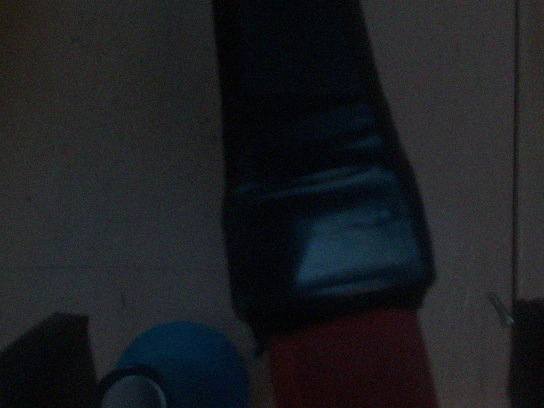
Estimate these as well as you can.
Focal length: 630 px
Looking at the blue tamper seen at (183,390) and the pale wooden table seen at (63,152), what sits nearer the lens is the blue tamper.
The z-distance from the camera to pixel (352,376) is 7.8 cm.
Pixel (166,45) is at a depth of 26.4 cm.
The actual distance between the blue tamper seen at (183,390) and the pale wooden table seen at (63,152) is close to 12.2 cm.
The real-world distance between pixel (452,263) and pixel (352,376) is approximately 17.3 cm.
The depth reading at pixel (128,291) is 24.3 cm.
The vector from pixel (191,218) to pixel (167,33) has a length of 7.9 cm.
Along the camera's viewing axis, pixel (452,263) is 24.1 cm out.
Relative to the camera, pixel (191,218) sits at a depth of 24.8 cm.
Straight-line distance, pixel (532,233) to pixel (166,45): 16.4 cm.
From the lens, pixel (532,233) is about 24.2 cm away.
